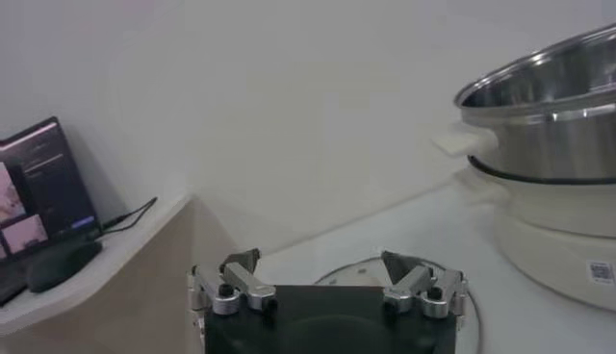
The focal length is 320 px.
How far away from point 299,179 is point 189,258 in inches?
12.60

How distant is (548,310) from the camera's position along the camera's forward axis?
0.328 metres

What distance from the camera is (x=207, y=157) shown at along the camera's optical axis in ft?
2.163

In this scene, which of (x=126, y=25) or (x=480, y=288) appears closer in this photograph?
(x=480, y=288)

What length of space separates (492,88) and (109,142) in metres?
0.702

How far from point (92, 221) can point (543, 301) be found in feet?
2.478

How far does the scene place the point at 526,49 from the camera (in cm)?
56.8

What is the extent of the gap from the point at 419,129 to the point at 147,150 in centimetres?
55.8

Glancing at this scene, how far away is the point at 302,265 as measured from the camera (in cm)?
61.2

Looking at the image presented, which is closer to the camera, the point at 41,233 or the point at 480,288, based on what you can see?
the point at 480,288

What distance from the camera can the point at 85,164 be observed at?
67.0 cm

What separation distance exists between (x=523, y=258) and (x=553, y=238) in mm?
63

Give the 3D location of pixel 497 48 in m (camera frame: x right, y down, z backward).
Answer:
(0.342, -0.236, -0.571)

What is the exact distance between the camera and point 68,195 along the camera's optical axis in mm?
637

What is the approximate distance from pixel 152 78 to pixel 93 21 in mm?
142

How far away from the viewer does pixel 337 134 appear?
25.07 inches

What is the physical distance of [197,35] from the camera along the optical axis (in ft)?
1.939

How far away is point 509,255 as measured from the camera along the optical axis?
0.387 meters

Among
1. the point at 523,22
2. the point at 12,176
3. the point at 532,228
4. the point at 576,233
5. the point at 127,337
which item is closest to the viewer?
the point at 576,233

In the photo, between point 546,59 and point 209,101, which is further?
point 209,101

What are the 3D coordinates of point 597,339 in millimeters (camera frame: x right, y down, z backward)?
(263, 146, -287)

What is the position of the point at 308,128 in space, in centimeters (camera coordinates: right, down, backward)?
(-0.2, -10.0, -63.6)

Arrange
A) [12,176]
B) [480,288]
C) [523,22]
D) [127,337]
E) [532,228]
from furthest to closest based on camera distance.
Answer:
1. [127,337]
2. [12,176]
3. [523,22]
4. [480,288]
5. [532,228]
